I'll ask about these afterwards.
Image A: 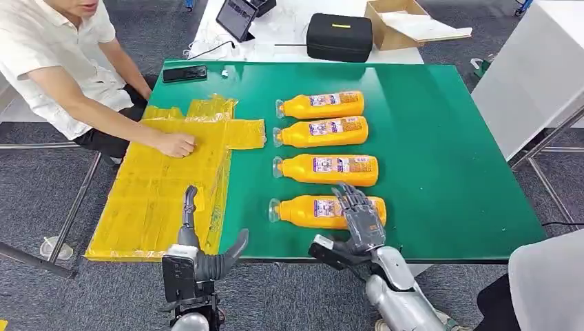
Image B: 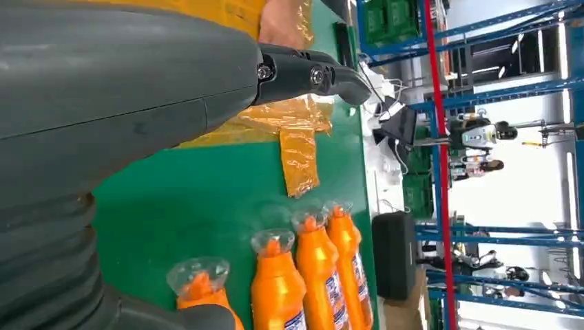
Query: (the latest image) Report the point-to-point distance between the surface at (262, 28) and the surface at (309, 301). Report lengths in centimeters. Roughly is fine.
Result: 44
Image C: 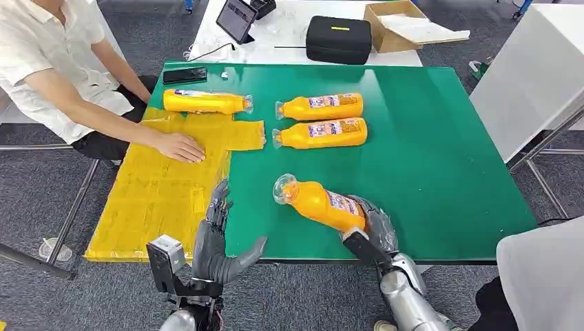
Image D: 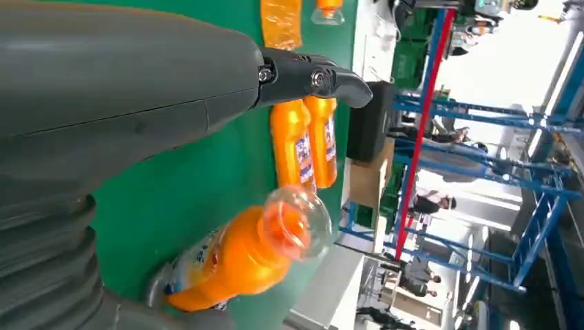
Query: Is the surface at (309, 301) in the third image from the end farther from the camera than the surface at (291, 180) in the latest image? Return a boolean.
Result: false
